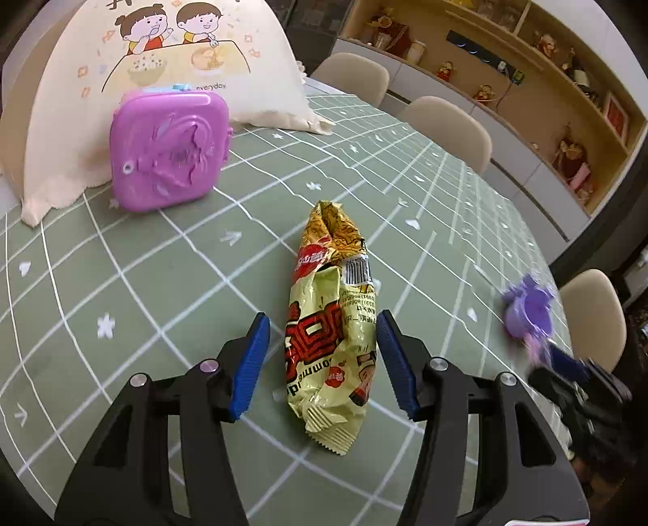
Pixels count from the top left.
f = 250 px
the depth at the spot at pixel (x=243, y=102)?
23.0 cm

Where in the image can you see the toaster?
not in frame

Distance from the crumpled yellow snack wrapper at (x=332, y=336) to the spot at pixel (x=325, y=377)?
2.0 cm

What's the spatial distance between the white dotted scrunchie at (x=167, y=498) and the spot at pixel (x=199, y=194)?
not found

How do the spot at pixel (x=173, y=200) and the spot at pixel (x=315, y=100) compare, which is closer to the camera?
the spot at pixel (x=173, y=200)

